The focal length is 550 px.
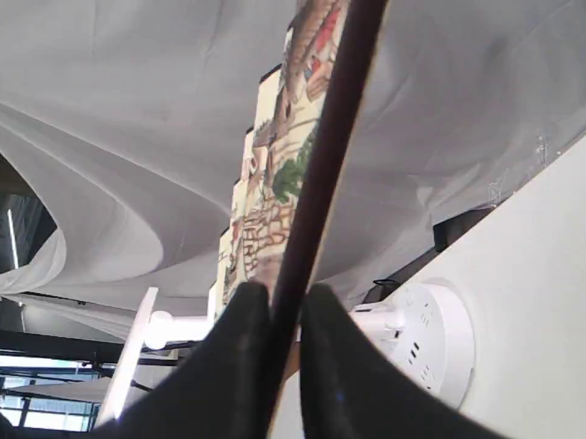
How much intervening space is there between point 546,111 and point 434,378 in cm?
120.4

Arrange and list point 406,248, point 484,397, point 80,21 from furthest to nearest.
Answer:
point 406,248, point 80,21, point 484,397

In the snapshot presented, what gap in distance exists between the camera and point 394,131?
162.1cm

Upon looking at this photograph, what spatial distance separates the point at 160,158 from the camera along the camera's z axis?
6.075 ft

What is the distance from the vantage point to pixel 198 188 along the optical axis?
197.3 cm

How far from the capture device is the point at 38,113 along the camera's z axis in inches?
66.53

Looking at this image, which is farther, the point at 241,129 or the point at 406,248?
the point at 406,248

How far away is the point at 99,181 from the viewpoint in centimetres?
191.6

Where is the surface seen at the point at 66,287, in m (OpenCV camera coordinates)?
(-1.031, 0.311, 2.532)

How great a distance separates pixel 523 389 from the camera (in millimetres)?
489

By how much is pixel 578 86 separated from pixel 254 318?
1.544m

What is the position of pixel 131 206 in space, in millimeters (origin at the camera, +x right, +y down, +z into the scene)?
(-591, -47, 2014)

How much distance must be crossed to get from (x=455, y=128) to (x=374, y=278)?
3.482ft

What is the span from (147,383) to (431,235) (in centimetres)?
148.6

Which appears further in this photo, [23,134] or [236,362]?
[23,134]

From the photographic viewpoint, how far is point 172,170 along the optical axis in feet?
6.226

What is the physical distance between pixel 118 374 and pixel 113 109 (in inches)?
53.13

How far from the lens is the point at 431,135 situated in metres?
1.642

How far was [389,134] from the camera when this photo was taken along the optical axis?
1.639m

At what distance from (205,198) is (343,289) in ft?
2.986

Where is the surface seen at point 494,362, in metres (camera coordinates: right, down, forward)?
(0.188, 0.134, 0.531)

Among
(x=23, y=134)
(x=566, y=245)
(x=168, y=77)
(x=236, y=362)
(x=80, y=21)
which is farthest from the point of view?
(x=23, y=134)

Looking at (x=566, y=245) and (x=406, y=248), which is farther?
(x=406, y=248)
